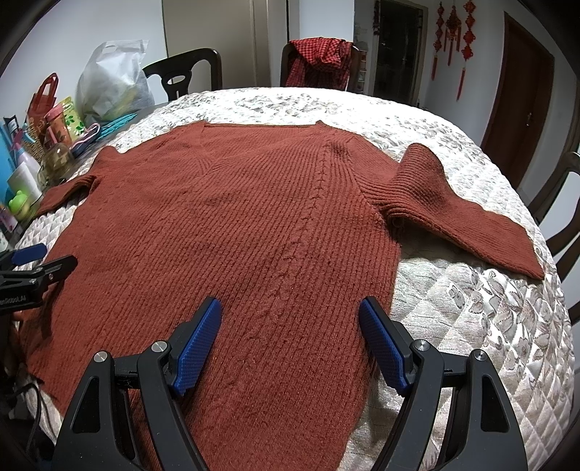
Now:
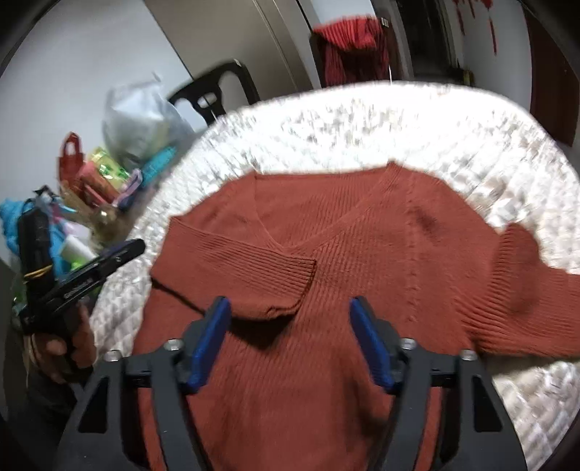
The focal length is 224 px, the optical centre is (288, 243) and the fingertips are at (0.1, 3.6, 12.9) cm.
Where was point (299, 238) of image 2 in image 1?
[231, 154]
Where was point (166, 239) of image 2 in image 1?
[113, 160]
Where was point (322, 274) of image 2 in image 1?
[246, 171]
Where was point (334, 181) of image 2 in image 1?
[268, 129]
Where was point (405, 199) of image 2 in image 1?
[324, 139]
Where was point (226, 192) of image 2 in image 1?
[176, 132]
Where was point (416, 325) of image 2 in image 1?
[325, 201]
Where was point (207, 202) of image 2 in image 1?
[158, 138]
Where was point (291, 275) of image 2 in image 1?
[218, 171]
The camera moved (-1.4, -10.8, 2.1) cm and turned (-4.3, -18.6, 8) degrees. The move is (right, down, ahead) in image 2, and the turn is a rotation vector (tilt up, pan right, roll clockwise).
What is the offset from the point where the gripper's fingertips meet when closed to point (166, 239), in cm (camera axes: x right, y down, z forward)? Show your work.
Match in image 1: (113, 160)
Lens distortion: too large to triangulate
Depth by eye ≈ 28.1 cm
Right of the camera ≈ -17.2 cm
Down from the camera ≈ -0.6 cm
From the fingertips = (right, down, depth) - fingertips = (-17.2, -0.6, 28.1) - (0.1, 3.6, 12.9) = (-17.3, -4.2, 15.2) cm
Between the fingers? no
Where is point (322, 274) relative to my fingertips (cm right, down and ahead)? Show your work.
Match in image 1: (246, 171)
Lens distortion: small
Without the rotation = (246, 171) rotated by (4.3, 18.6, -8) degrees = (308, 155)
Shift in y = 155 - 274 = -119 px
Pixels from centre = 155 - 243 = -88 px
Depth = (focal length · move down - pixels from centre · move ahead) / shift = (224 · (-10.8) - (-88) · 2.1) / (-119) = (-2419.2 - (-184.8)) / (-119) = -2234.4 / (-119) = 18.8 cm
Right of the camera = (x - centre x) · depth / focal length = (322 - 288) · 18.8 / 224 = 2.9 cm
Down from the camera = (y - centre y) · depth / focal length = (274 - 243) · 18.8 / 224 = 2.6 cm
From the fingertips = (right, down, depth) - fingertips = (2.9, 2.6, 18.8) - (0.1, 3.6, 12.9) = (2.8, -1.0, 5.9) cm
Between the fingers? no
